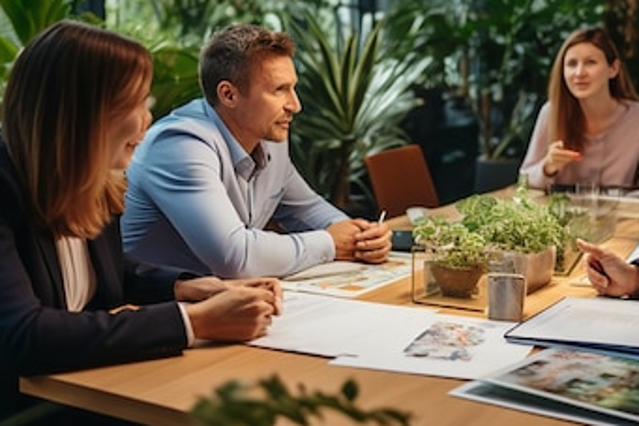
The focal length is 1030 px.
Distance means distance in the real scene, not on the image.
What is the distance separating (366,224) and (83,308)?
87 cm

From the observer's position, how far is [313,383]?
5.51 feet

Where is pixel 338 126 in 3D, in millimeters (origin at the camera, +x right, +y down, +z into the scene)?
(113, -518, 6189)

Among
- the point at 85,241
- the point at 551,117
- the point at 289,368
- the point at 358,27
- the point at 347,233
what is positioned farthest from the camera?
the point at 358,27

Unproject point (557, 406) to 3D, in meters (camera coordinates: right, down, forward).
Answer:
(0.36, 0.29, 1.53)

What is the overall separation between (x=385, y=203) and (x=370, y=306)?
67.8 inches

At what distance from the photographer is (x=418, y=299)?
224 centimetres

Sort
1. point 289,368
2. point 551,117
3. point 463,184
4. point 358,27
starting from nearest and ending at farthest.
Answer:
point 289,368 < point 551,117 < point 463,184 < point 358,27

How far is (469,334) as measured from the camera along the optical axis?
1.94 meters

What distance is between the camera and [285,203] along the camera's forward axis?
3148mm

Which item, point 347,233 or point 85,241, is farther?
point 347,233

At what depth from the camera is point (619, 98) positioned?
4341mm

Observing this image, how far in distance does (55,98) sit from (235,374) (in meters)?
0.58

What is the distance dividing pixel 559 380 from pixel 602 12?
6680mm

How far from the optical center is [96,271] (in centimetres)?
216

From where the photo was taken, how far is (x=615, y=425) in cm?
145

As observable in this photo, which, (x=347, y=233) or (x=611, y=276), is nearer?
(x=611, y=276)

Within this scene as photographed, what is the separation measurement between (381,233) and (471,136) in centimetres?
488

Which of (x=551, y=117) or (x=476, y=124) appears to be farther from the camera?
(x=476, y=124)

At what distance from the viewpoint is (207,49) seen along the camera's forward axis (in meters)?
2.78

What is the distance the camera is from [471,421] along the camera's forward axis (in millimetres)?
1494

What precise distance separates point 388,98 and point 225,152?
11.8ft

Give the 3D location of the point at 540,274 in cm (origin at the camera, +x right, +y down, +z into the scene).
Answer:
(51, 14, 233)
